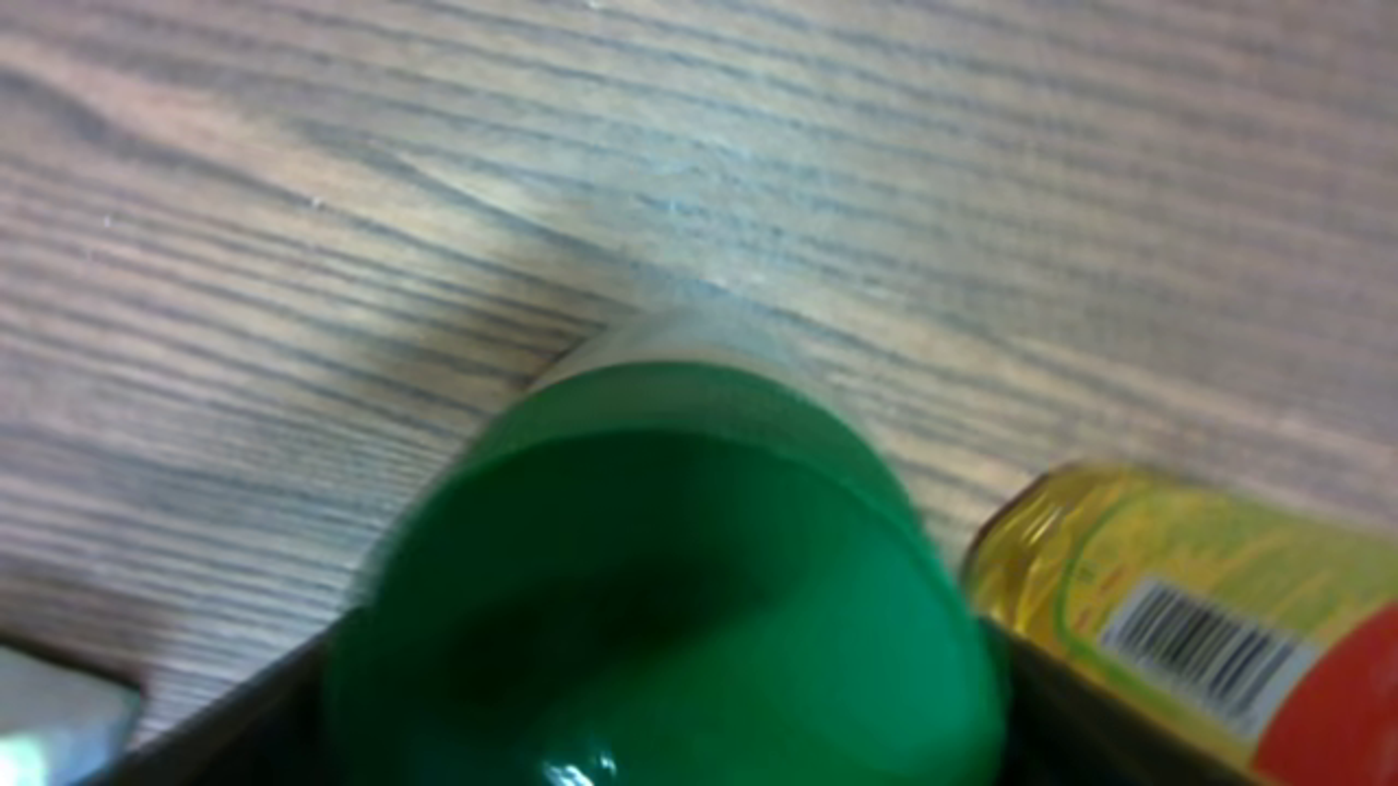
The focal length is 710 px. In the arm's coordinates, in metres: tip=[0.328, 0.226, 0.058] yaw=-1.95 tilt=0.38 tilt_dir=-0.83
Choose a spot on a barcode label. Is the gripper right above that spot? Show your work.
Barcode label: pixel (1230, 664)
Spot straight below the gripper: (691, 649)
Gap right in the image ≈ 0.082 m
Gap up in the image ≈ -0.007 m
Image right, in the arm's axes = (cos(yaw), sin(yaw)) = (cos(-1.95), sin(-1.95)) = (-0.370, -0.929)
Image up, in the arm's axes = (-sin(yaw), cos(yaw)) = (0.929, -0.370)
Move = gap right · image right + gap up · image up = 0.082 · (-0.370, -0.929) + (-0.007) · (0.929, -0.370) = (-0.037, -0.074) m
Goal = tip + move = (0.328, 0.226) + (-0.037, -0.074) = (0.291, 0.152) m
Length of the move = √((-0.037)² + (-0.074)²) = 0.083 m
Lined up (within 0.02 m)? 0.083 ≥ 0.02, so no
